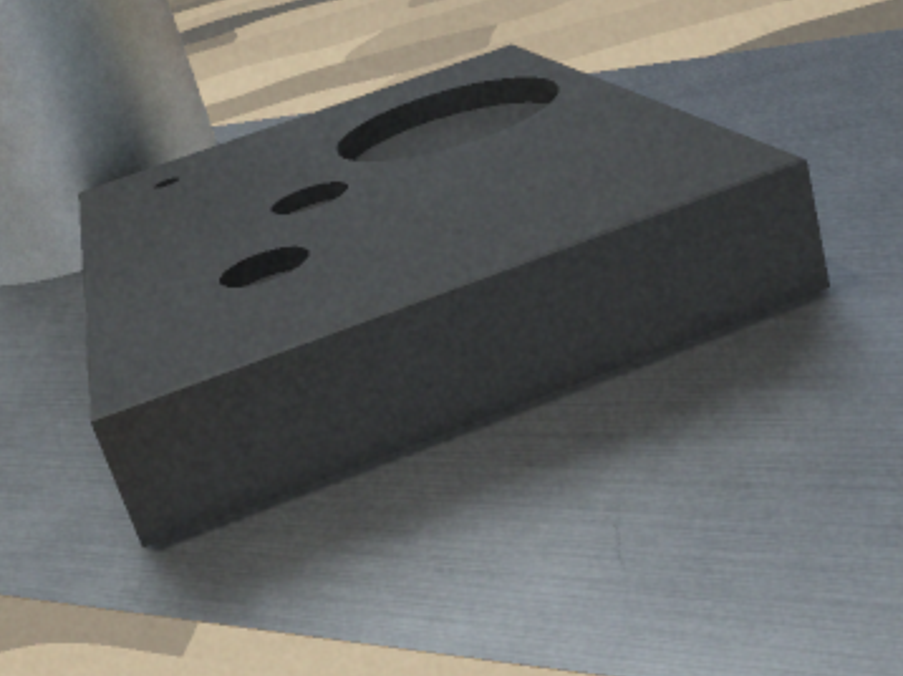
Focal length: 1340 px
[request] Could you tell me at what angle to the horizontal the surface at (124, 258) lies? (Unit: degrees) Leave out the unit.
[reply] 0
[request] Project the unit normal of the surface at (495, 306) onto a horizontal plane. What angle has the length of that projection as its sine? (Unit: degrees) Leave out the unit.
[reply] 90
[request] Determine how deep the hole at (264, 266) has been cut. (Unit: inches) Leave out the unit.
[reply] 0.2
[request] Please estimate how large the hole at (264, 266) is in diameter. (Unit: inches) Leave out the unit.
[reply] 0.7
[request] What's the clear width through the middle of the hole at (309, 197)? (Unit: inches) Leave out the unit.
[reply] 0.7
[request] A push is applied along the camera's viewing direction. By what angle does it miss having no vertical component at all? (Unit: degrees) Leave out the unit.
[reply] 23
